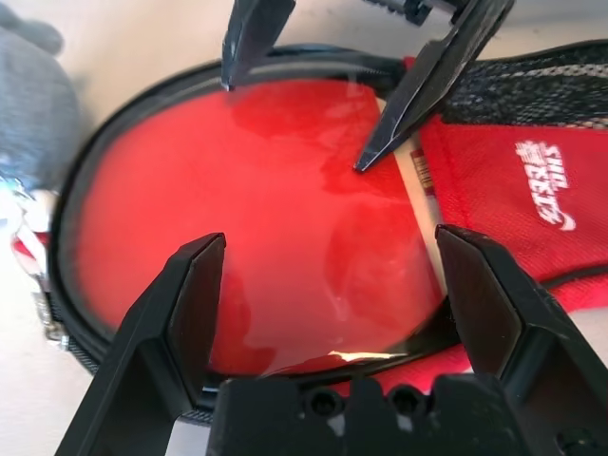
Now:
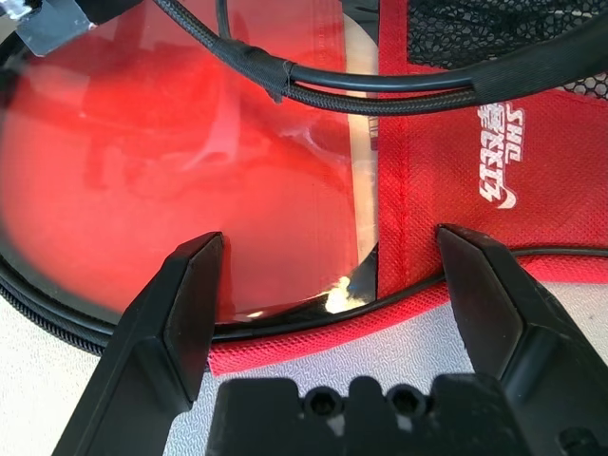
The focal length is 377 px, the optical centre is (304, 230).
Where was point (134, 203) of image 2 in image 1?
hidden
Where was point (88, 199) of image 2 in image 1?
hidden
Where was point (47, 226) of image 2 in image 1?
hidden
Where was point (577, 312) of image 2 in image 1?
out of view
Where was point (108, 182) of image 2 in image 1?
hidden
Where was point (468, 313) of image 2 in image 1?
on the gripper
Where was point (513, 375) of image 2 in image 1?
on the gripper
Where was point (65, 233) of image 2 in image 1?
hidden
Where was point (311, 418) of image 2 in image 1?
on the gripper
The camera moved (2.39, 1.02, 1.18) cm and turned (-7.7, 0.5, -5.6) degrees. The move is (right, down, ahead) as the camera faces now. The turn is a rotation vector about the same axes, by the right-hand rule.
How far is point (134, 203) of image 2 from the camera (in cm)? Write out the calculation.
Same point in image 1: hidden, so can't triangulate
Estimated depth ~ 14.0 cm
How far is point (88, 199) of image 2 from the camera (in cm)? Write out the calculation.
Same point in image 1: hidden, so can't triangulate
Estimated depth ~ 14.1 cm
